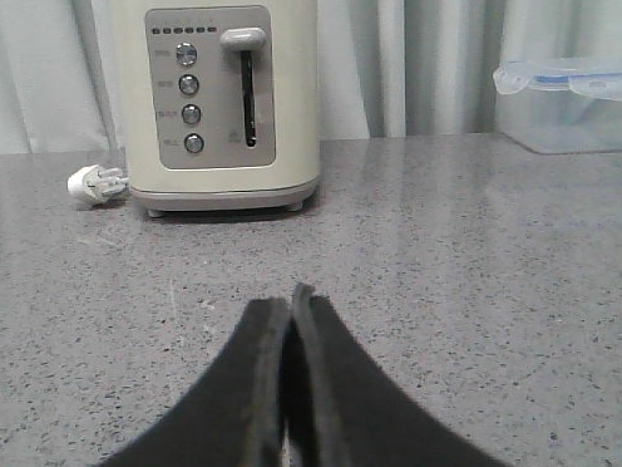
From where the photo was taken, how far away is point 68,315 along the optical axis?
33.7cm

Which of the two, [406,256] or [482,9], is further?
[482,9]

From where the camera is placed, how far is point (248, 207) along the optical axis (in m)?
0.449

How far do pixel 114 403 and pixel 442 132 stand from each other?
0.537 meters

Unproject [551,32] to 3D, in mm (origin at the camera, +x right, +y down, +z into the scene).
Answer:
(262, -220, 674)

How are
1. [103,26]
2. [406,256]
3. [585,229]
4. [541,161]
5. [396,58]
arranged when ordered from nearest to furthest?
[406,256]
[585,229]
[541,161]
[103,26]
[396,58]

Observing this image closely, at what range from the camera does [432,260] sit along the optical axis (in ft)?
1.276

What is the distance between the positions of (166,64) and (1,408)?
238 millimetres

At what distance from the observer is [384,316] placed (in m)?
0.326

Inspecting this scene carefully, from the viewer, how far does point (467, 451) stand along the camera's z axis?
7.1 centimetres

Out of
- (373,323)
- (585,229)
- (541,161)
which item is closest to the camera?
(373,323)

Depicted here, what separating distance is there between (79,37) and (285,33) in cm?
33.7

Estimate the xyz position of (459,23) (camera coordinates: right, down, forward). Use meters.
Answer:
(0.158, -0.224, 0.651)

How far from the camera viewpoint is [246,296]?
350 millimetres

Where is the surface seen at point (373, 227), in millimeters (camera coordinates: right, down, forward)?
(44, -4, 442)

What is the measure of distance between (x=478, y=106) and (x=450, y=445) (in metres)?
0.686

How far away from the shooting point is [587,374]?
279 millimetres

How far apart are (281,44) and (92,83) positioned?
0.335m

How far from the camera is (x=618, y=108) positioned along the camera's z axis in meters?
0.581

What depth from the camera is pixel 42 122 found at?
2.185 ft

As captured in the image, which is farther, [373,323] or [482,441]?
[373,323]

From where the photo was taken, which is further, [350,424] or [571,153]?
[571,153]
